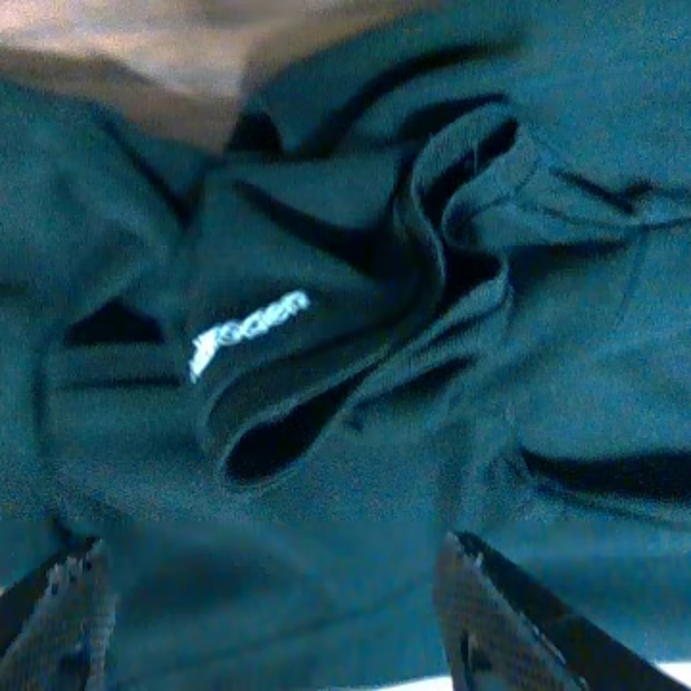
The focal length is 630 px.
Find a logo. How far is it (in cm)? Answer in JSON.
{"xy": [225, 334], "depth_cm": 17.6}
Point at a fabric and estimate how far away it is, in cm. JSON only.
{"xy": [486, 309], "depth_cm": 17.3}
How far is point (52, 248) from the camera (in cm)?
20.7
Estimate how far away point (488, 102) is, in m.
0.186
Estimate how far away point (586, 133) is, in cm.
19.6
